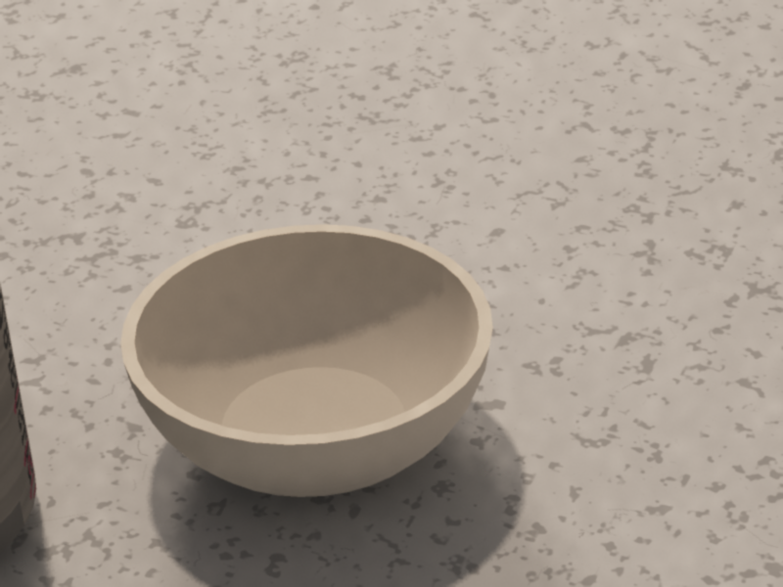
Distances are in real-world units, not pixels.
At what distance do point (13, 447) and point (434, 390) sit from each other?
98mm

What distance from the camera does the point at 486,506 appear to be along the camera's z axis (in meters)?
0.426

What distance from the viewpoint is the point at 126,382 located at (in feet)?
1.532

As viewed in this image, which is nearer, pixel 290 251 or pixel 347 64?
pixel 290 251

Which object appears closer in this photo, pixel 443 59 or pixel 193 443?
pixel 193 443

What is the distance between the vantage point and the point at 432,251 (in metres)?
0.452

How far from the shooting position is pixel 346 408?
449 mm

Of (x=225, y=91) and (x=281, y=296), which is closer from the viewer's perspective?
(x=281, y=296)

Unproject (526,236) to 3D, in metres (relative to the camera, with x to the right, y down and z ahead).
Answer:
(0.036, -0.015, 0.513)

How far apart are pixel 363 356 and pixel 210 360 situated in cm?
3.6

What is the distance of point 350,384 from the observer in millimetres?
457

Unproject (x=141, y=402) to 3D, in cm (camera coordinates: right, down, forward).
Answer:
(-5.4, 2.3, 41.7)

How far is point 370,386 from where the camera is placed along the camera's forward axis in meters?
0.456

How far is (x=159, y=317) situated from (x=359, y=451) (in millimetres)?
70

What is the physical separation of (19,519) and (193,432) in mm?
44

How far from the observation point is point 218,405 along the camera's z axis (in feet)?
1.476

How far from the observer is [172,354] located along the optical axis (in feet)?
1.466
